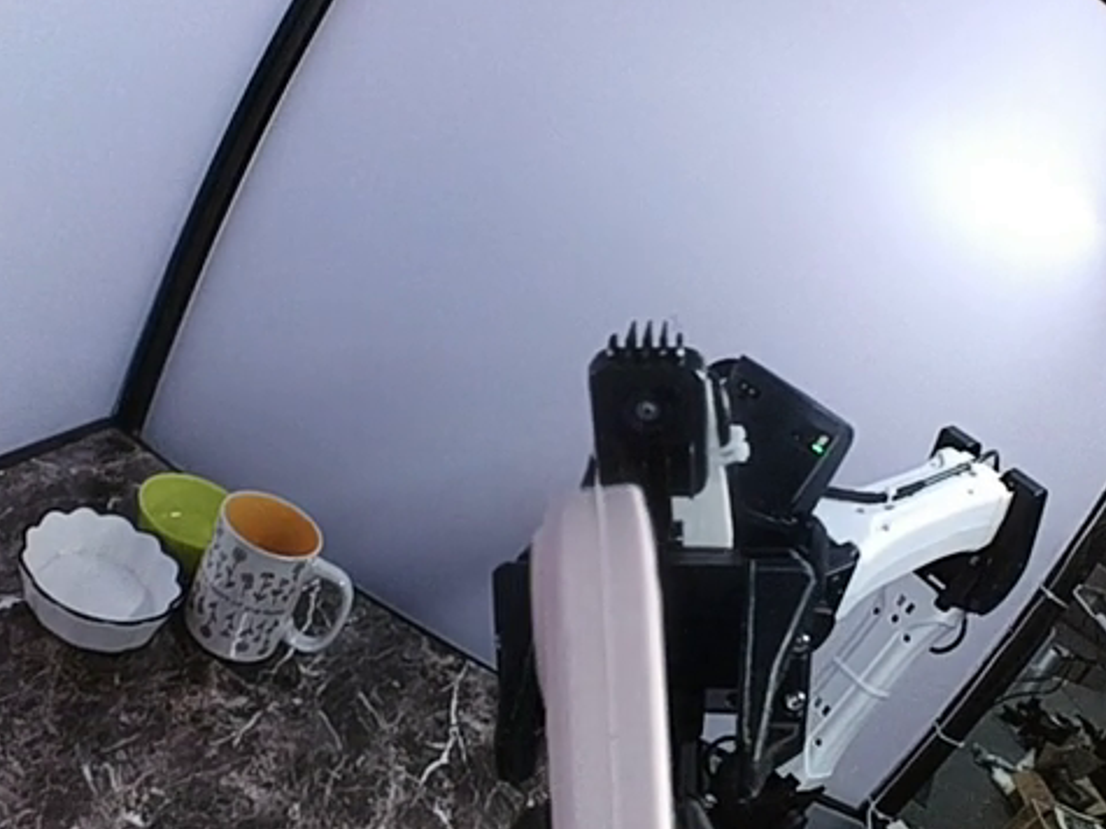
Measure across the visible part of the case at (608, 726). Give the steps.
Real size ≈ 1.2 cm
Opposite edges: (546, 732), (667, 722)
Apparent size = sqrt((667 - 546)^2 + (732 - 722)^2) = 121 px
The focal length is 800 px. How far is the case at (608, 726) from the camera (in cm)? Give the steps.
Depth = focal length * real size / apparent size = 800 * 1.2 / 121 = 7.9 cm
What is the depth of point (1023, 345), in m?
0.731
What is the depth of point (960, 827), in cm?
258.5
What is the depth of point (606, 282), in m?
0.771
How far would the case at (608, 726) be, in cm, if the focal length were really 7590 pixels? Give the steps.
Depth = focal length * real size / apparent size = 7590 * 1.2 / 121 = 75.3 cm
